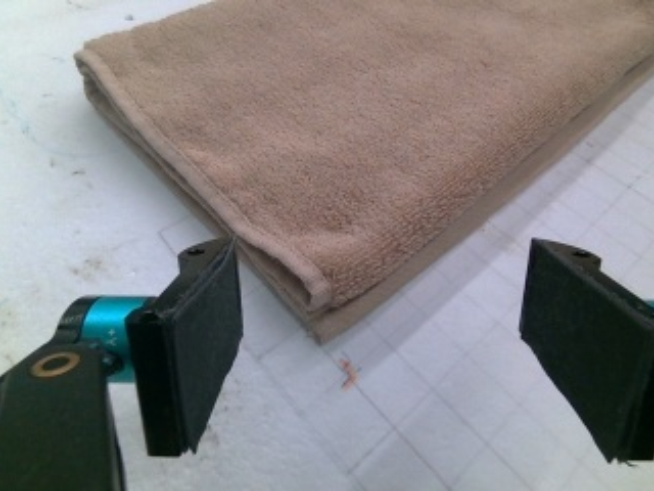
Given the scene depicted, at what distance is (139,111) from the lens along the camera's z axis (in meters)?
0.200

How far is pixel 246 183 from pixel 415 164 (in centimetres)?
7.3

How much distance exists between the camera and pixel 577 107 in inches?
9.33

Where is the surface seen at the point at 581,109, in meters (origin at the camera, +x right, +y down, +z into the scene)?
(0.143, -0.076, 0.244)

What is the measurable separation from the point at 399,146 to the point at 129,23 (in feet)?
0.666

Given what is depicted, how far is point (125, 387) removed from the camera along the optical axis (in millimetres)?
142

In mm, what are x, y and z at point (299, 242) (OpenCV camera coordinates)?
(-10, -1, 162)

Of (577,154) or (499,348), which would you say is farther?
(577,154)

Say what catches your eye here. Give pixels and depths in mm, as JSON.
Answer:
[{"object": "towel", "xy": [387, 134], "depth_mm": 204}]

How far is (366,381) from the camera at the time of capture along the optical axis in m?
0.153

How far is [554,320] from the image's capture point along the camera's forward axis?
0.297 feet

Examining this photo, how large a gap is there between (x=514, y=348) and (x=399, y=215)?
0.066 metres

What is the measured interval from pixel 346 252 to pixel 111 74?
0.147 metres

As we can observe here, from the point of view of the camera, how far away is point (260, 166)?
0.613ft

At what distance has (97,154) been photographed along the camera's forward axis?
0.211 m

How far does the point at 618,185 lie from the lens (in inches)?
8.75

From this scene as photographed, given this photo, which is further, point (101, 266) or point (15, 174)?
point (15, 174)

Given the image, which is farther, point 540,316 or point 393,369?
point 393,369
